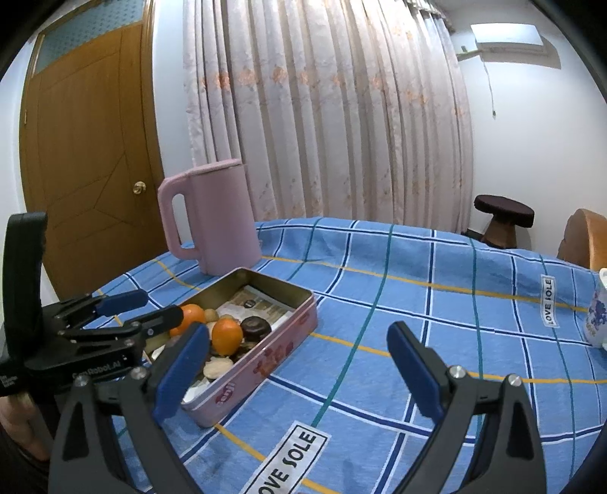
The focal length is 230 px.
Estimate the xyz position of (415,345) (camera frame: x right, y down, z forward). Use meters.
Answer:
(0.051, 0.036, 0.085)

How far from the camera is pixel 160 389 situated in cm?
6.1

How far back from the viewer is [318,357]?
0.25m

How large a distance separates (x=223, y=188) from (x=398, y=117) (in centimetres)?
139.2

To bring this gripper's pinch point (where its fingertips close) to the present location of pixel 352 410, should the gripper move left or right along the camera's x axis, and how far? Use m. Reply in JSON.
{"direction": "right", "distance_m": 0.051}

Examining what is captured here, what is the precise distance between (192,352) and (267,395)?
0.15 meters

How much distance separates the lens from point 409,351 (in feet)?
0.28

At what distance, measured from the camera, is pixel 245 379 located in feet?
0.66

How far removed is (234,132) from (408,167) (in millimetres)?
1179

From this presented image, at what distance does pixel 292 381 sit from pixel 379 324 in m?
0.13

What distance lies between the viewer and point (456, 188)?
1.75 meters

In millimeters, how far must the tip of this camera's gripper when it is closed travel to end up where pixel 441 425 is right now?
95

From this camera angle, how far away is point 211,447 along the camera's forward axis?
15.0 centimetres

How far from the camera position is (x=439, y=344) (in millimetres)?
224

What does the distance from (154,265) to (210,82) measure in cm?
83.9

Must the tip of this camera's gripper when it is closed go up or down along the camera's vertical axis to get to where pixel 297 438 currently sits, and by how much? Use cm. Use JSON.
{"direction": "down", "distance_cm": 11.9}

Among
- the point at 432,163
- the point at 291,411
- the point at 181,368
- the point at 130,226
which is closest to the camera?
the point at 181,368

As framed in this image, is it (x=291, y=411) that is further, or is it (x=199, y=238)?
(x=199, y=238)

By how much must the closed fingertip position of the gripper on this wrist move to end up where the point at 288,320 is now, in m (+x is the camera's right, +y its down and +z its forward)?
(-0.009, 0.027, 0.111)

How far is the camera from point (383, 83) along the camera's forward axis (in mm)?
1079

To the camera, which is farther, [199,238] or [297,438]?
[199,238]

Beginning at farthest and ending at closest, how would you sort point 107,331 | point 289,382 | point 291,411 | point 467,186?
point 467,186 > point 289,382 > point 291,411 > point 107,331

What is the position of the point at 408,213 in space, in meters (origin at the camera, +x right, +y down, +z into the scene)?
(0.833, -0.346, 1.555)

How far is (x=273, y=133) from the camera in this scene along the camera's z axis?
39.42 inches

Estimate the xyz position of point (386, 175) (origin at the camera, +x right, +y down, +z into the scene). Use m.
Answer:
(0.555, -0.519, 1.282)

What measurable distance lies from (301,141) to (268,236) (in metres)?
0.77

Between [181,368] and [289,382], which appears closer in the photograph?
[181,368]
